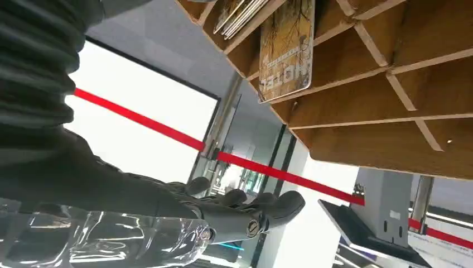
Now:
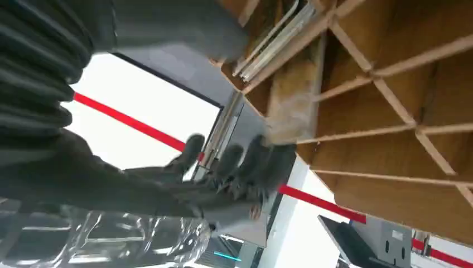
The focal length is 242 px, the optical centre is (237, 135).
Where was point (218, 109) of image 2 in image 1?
[216, 100]
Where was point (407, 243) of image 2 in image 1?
[404, 222]
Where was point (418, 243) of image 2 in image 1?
[415, 223]
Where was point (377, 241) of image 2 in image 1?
[375, 221]
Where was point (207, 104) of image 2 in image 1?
[205, 96]
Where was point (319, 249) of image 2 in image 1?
[320, 234]
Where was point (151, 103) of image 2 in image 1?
[149, 97]
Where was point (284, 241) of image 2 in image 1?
[285, 228]
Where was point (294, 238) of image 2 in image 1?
[296, 224]
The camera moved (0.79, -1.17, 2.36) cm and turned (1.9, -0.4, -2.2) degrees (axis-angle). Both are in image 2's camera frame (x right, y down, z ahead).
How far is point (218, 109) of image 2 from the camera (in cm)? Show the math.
Same point in image 1: (216, 100)
Lens distortion: small
With the camera's turn undone = (216, 100) rotated by (-1.9, 0.4, 2.2) degrees = (219, 107)
Parallax in y = 107 − 109 = -2 px, too small to triangulate
Depth by eye ≈ 298.5 cm
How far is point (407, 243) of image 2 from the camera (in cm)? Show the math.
Same point in image 1: (404, 222)
Lens distortion: small
With the camera's turn undone = (404, 222) rotated by (-1.9, 0.4, 2.2) degrees = (405, 238)
Parallax in y = 238 − 243 = -5 px, too small to triangulate
Depth by eye ≈ 106.1 cm
